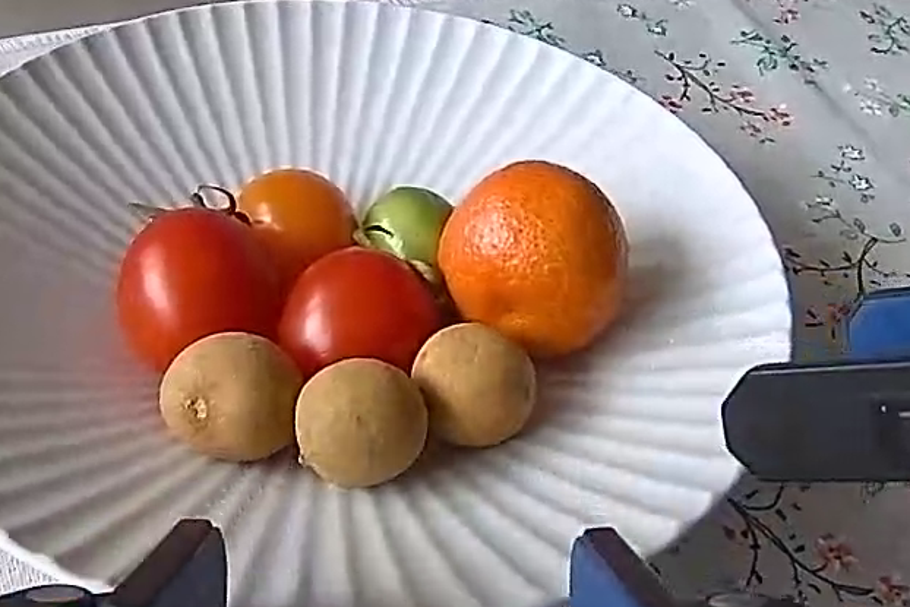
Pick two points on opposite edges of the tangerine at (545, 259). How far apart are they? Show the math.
Actual size ≈ 4.1 cm
Opposite edges: (455, 208), (622, 303)
Size in pixels = √((622 - 455)² + (303 - 208)²) = 192 px
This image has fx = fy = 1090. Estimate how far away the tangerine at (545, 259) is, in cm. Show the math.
Depth = focal length × actual size / size in pixels = 1090 × 4.1 / 192 = 23.3 cm
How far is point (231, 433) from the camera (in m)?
0.21
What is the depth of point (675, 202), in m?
0.27
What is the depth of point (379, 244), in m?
0.25
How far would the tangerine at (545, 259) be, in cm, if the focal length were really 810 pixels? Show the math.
Depth = focal length × actual size / size in pixels = 810 × 4.1 / 192 = 17.3 cm
